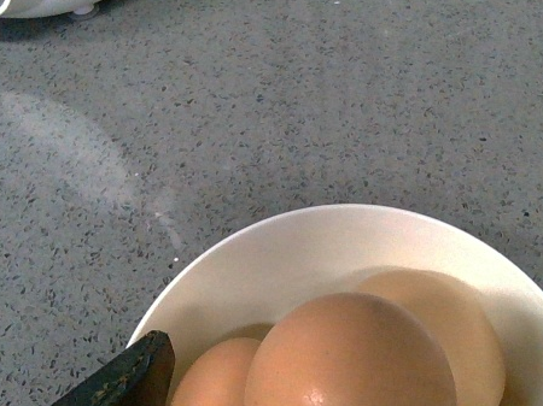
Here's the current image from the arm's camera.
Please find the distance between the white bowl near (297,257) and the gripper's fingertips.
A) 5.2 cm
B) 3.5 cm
A
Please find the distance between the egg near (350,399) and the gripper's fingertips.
2.1 cm.
